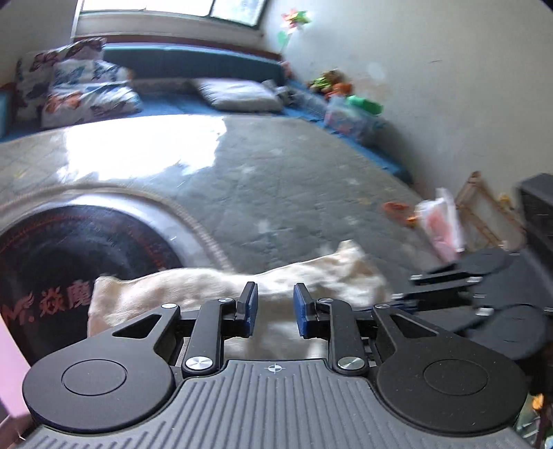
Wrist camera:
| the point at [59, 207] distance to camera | 20 cm |
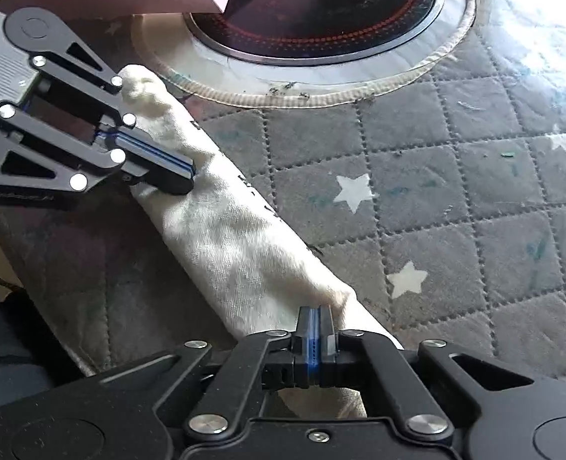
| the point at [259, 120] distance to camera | 24 cm |
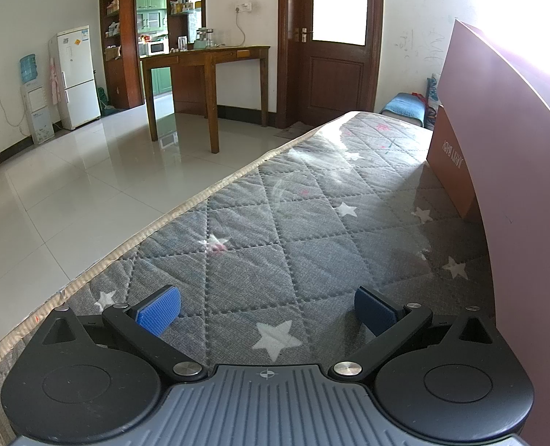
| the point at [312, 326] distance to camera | 17 cm |
